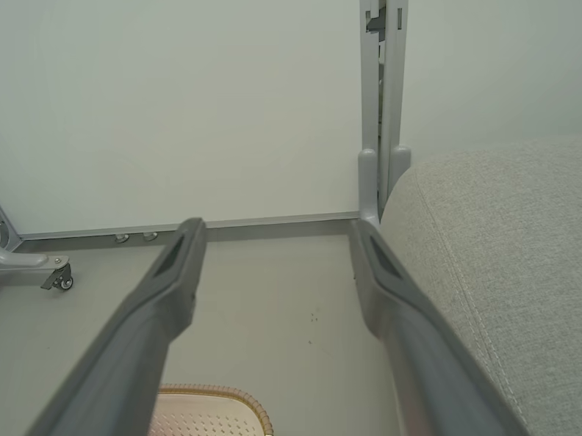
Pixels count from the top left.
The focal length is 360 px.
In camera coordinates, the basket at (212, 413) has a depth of 19 in.
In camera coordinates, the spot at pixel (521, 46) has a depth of 26 in.
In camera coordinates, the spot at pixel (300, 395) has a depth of 24 in.
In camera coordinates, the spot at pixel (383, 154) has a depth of 31 in.
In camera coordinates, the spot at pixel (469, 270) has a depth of 13 in.
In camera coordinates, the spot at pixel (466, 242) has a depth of 14 in.
